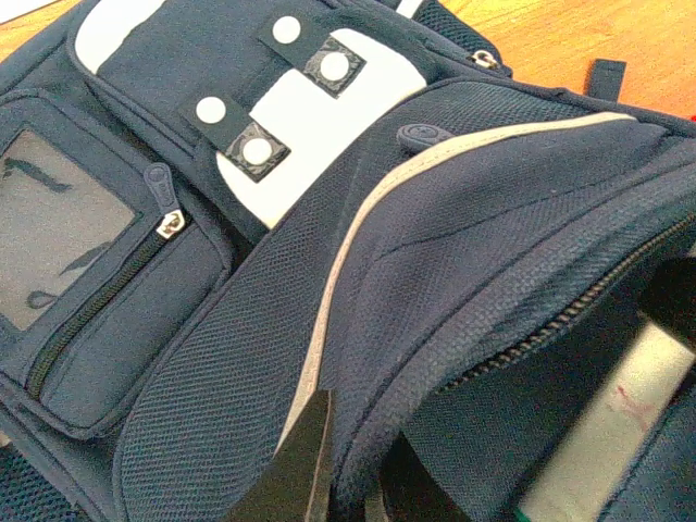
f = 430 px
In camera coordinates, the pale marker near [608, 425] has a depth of 14.2cm.
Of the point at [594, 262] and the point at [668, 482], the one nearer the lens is the point at [594, 262].
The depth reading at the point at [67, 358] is 23.3cm.
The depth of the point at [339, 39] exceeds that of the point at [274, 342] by 9.0cm.
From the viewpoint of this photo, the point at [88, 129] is 25.3cm away.
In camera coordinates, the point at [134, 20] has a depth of 26.2cm.
